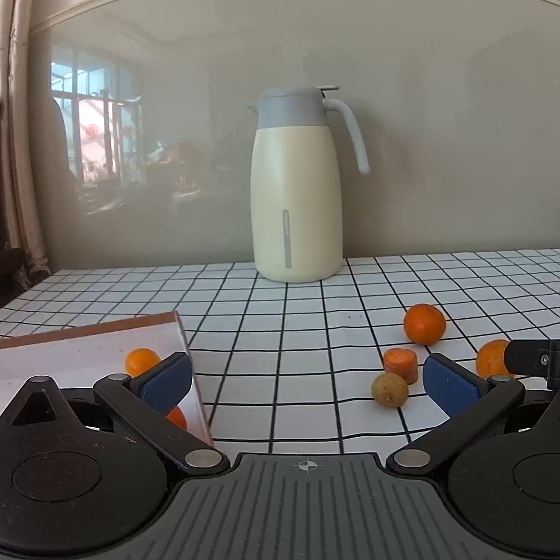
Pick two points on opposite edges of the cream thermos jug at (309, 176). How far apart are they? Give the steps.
Real size ≈ 26.8 cm
Opposite edges: (309, 87), (310, 282)
Size in the image = √((310 - 309)² + (282 - 87)²) = 195 px
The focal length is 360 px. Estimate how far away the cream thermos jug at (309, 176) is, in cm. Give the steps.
Depth = focal length × real size / size in the image = 360 × 26.8 / 195 = 49.5 cm
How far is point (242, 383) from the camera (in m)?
0.288
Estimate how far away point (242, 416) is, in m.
0.249
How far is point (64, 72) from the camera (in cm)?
50.9
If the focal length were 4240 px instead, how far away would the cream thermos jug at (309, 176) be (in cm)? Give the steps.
Depth = focal length × real size / size in the image = 4240 × 26.8 / 195 = 582.7 cm
